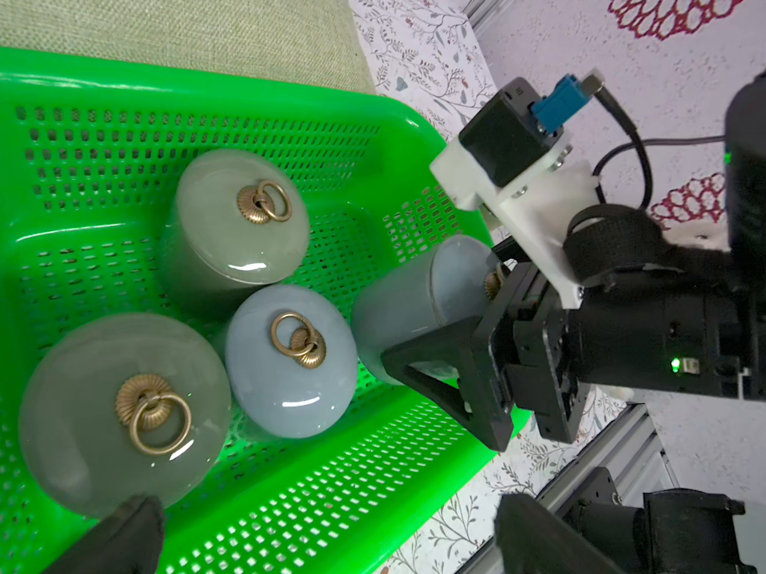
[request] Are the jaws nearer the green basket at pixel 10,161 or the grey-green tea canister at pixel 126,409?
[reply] The grey-green tea canister is nearest.
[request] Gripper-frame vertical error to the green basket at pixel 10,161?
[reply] It's 0.063 m up in the gripper's frame.
